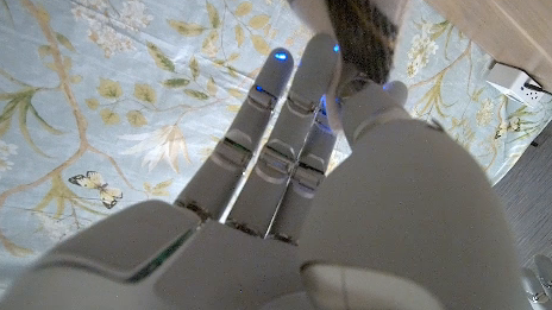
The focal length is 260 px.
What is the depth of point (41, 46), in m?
0.372
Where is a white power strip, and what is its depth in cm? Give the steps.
Pixel: (507, 77)
Endpoints: (491, 68), (541, 101)
Size in pixels = √((541 − 491)² + (101 − 68)²) = 60 px
Real size ≈ 15.9 cm
Depth = focal length × real size ÷ size in pixels = 260 × 15.9 ÷ 60 = 68.9 cm
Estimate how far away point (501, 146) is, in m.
0.841
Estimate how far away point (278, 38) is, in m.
0.467
